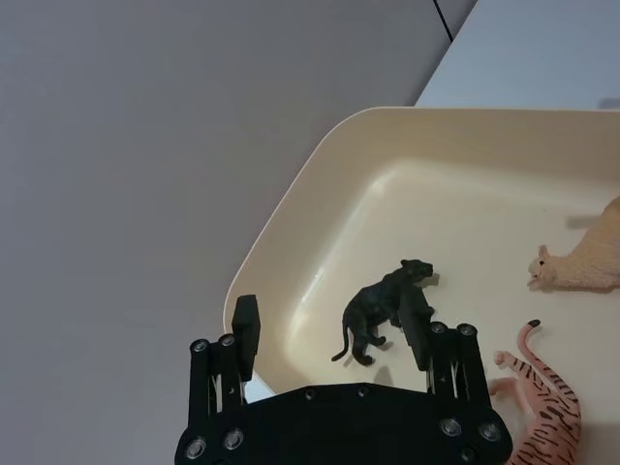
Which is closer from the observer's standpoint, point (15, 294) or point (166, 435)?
point (15, 294)

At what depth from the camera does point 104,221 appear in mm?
258

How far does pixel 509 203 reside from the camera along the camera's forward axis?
1.021 feet

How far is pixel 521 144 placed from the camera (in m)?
0.28

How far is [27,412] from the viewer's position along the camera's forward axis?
0.26 metres

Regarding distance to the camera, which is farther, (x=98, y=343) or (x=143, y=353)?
(x=143, y=353)

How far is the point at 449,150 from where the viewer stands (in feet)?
1.10

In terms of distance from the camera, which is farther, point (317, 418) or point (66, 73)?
point (66, 73)

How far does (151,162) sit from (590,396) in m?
0.32

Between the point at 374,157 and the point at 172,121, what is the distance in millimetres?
202

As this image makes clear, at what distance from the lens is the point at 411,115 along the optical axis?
1.069ft

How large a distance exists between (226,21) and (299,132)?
10.8 cm

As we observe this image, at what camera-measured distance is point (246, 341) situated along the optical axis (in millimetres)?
157

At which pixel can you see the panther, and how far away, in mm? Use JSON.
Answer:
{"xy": [383, 308], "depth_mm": 309}

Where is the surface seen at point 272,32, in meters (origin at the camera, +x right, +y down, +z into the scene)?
(-0.031, -0.156, 0.305)

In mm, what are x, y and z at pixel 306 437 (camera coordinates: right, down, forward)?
(-1, 60, 108)

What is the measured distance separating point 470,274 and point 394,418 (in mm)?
215

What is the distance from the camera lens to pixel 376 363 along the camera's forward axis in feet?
1.00
